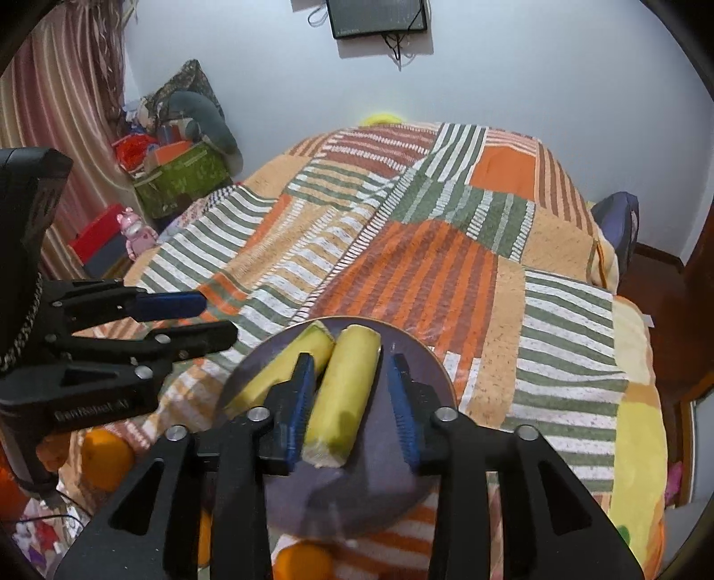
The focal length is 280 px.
<question>Which sits further from the lens, the spot at pixel 373,519 or the spot at pixel 181,432? Answer in JSON.</question>
<answer>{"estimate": "spot at pixel 373,519"}</answer>
<question>The spot at pixel 489,132 nearer to the lens than the spot at pixel 371,279? Answer in JSON.</question>
<answer>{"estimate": false}</answer>
<question>In this picture, how far from the camera is the spot at pixel 438,362, in cm? Answer in JSON.</question>
<answer>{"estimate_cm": 20.6}</answer>
<question>In this picture, how far from the camera is the spot at pixel 464,82, in cm? Answer in JSON.</question>
<answer>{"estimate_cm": 82.3}</answer>
<question>Estimate how far the spot at pixel 373,519 lies from the spot at pixel 475,95 in the physical scene. (Unit: cm) Answer in JSON.</question>
<answer>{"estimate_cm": 132.7}</answer>
<question>Give me the range from the camera to the spot at pixel 475,95. (Unit: cm) Answer in JSON.</question>
<answer>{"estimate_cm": 84.9}</answer>
